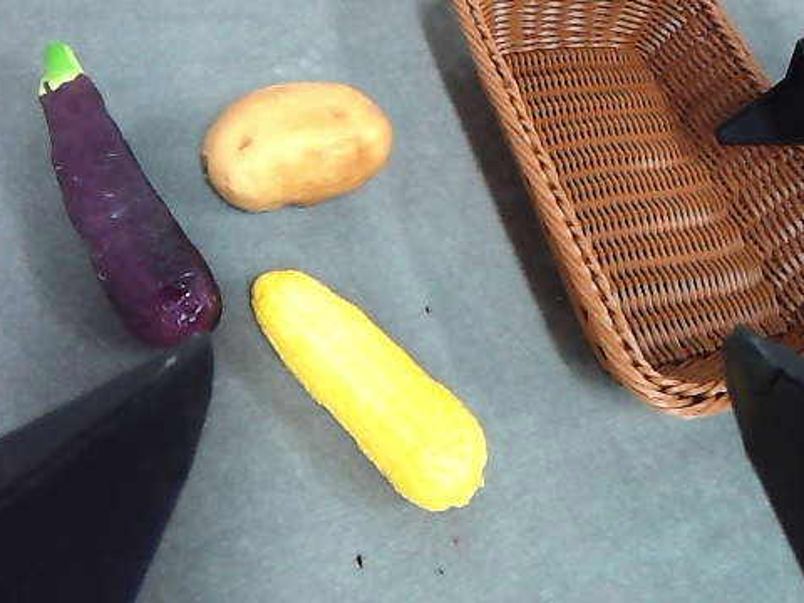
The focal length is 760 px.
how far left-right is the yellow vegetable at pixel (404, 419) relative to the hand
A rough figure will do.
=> Left: 3 cm.
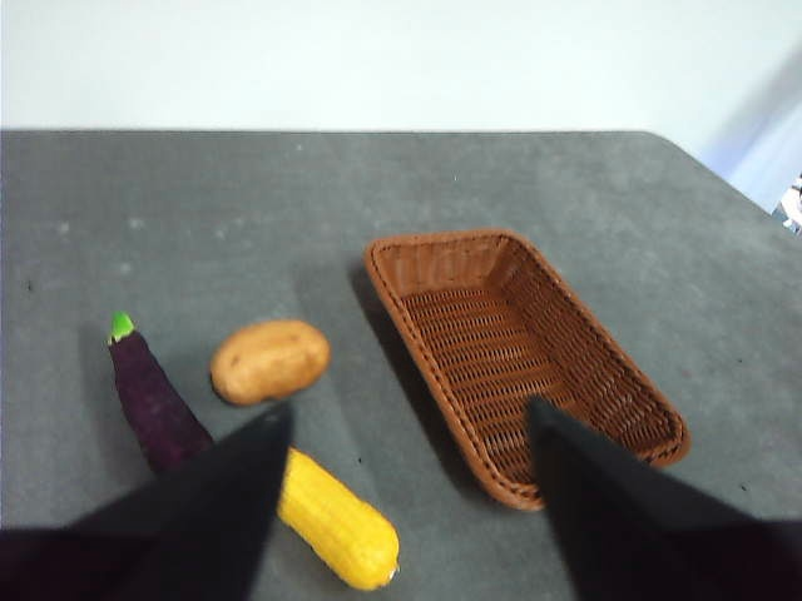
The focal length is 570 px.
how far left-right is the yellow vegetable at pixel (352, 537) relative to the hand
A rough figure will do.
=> Left: 4 cm.
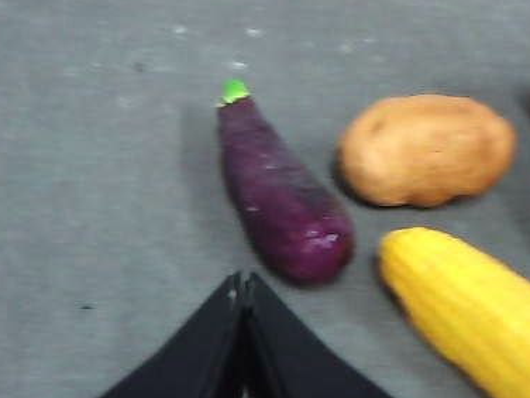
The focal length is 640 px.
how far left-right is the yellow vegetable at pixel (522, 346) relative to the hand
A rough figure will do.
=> Right: 10 cm.
